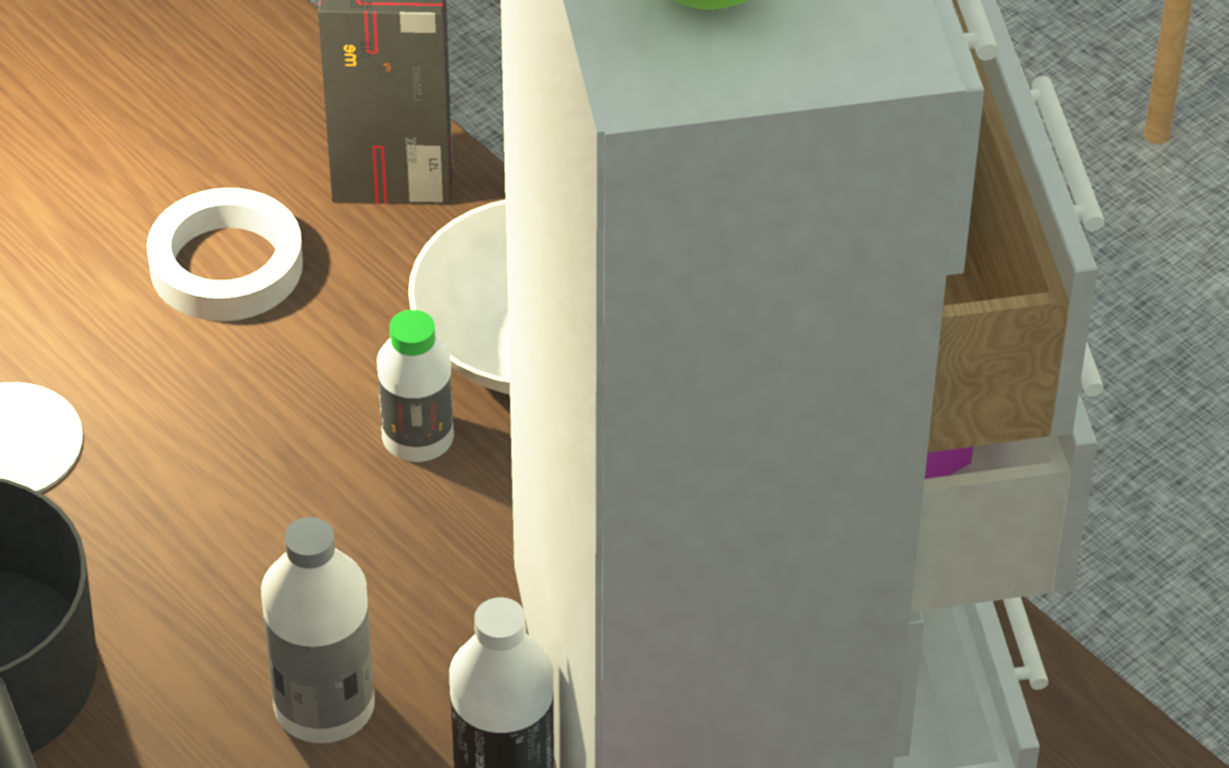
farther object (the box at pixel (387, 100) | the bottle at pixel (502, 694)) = The box.
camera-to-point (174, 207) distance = 2.56 m.
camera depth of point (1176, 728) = 2.29 m.
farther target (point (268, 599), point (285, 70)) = Point (285, 70).
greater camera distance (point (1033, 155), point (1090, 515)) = Point (1090, 515).
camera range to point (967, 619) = 2.21 m.
